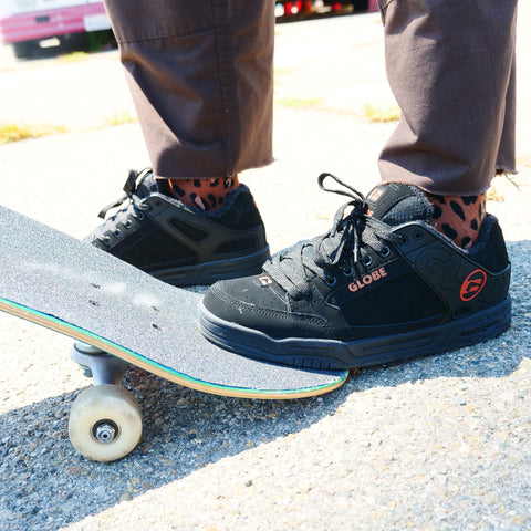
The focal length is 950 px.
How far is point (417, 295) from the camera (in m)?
0.895
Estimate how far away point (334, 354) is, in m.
0.887
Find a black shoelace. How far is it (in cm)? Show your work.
Position in the image: (332, 246)
Opposite edges: (279, 284), (372, 217)
Size in pixels = sqrt((372 - 279)^2 + (284 - 217)^2) = 115 px
Actual size: about 10.9 cm
Distance = focal length * actual size / size in pixels = 950 * 10.9 / 115 = 90.0 cm
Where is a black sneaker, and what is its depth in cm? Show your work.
Position in the image: (366, 289)
Opposite edges: (200, 320), (508, 264)
Size in pixels = sqrt((508 - 200)^2 + (320 - 264)^2) = 313 px
Actual size: about 29.4 cm
Distance = focal length * actual size / size in pixels = 950 * 29.4 / 313 = 89.2 cm
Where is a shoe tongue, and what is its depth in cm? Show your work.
Position in the image: (398, 204)
Opposite edges: (366, 199), (431, 209)
Size in pixels = sqrt((431 - 366)^2 + (209 - 199)^2) = 66 px
Actual size: about 6.2 cm
Distance = focal length * actual size / size in pixels = 950 * 6.2 / 66 = 89.2 cm
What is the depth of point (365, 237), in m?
0.889
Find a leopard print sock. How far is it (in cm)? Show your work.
Position in the image: (202, 191)
Opposite edges: (169, 193), (237, 187)
Size in pixels = sqrt((237 - 169)^2 + (193 - 187)^2) = 68 px
Actual size: about 7.9 cm
Distance = focal length * actual size / size in pixels = 950 * 7.9 / 68 = 110.4 cm
